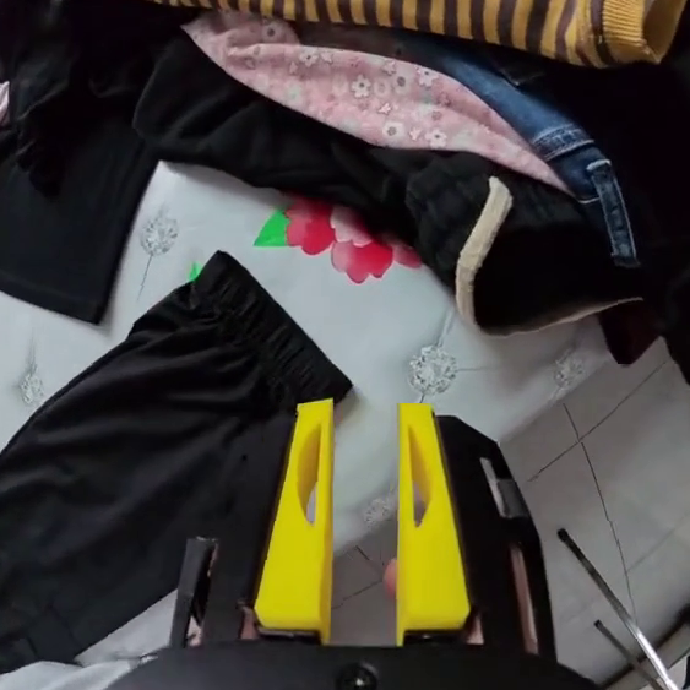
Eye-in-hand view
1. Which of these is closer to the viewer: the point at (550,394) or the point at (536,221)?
The point at (536,221), by the look of it.
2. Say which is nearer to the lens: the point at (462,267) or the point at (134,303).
It's the point at (462,267).
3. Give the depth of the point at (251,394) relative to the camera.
That's 23.9 centimetres.
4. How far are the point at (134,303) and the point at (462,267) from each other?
Roughly 24.1 centimetres in a straight line.
